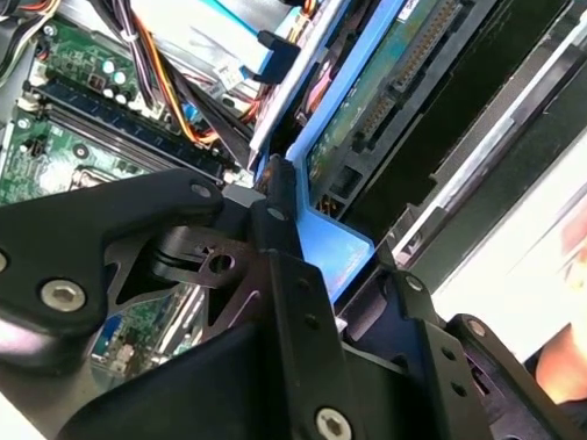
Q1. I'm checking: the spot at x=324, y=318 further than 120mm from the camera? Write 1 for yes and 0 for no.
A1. 0

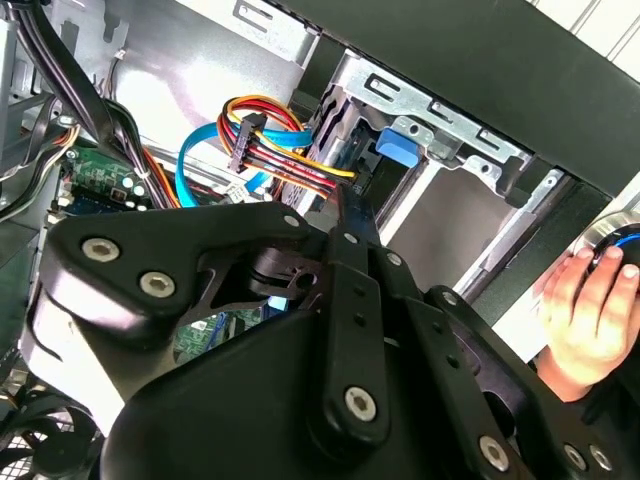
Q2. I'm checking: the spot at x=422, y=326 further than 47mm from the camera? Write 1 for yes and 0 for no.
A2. 1

